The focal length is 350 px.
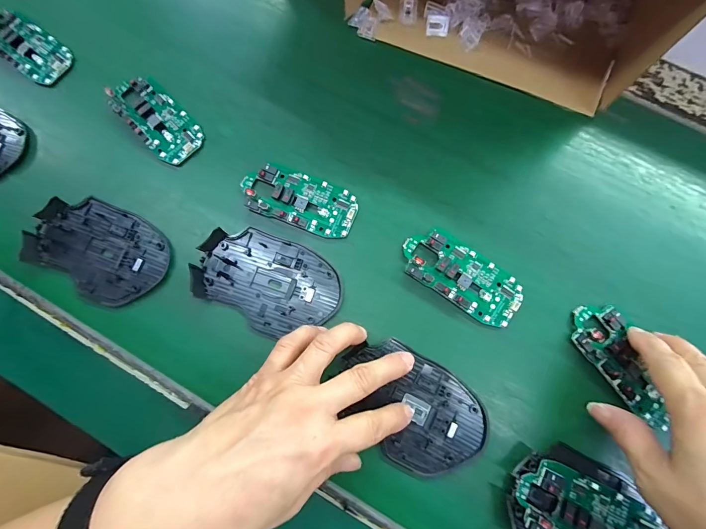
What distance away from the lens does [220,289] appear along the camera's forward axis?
282 mm

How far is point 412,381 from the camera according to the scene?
0.26 metres

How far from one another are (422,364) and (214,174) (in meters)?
0.23

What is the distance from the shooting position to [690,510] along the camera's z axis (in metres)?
0.17

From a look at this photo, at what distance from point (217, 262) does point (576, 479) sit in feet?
1.01

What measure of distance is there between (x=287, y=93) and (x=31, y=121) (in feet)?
0.75

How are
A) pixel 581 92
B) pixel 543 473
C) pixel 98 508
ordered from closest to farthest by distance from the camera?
pixel 98 508 → pixel 543 473 → pixel 581 92

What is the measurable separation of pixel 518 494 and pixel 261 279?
243 mm

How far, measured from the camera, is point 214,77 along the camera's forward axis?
327 millimetres

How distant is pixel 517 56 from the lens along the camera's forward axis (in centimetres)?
31.2

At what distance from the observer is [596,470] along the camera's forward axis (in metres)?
0.25

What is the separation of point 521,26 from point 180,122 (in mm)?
319

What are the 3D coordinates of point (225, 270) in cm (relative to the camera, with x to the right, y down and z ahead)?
(-10.4, 0.5, 28.5)

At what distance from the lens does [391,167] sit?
303 mm

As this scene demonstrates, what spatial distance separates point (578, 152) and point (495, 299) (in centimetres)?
15.0

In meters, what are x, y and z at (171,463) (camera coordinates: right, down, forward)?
(-0.093, 0.102, 0.179)

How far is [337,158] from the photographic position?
306mm

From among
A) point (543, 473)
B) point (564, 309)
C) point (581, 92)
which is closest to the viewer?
point (543, 473)

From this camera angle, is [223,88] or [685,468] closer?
[685,468]

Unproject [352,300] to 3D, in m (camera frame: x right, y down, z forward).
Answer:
(-0.001, 0.029, 0.279)

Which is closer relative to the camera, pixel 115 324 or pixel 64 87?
pixel 115 324

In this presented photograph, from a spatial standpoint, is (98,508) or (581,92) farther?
(581,92)

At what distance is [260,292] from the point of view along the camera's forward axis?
0.28m
